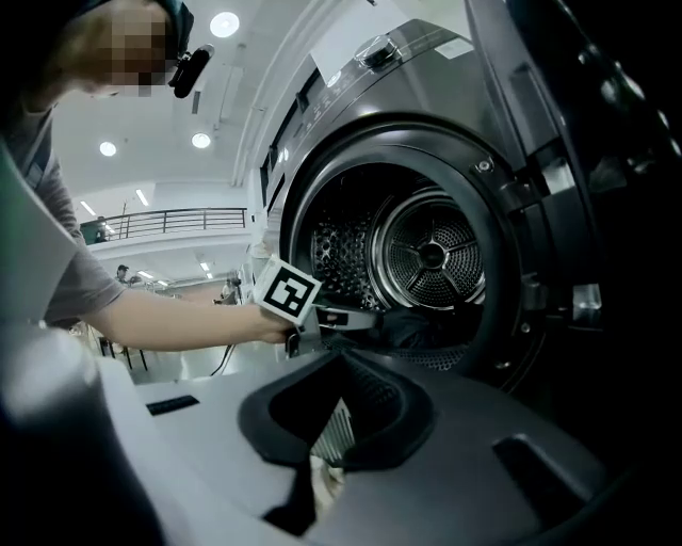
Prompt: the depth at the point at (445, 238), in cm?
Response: 51.4

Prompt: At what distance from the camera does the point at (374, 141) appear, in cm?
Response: 17.5

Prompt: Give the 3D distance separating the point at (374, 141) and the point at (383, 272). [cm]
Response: 59.1

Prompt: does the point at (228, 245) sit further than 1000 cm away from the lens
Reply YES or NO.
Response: NO

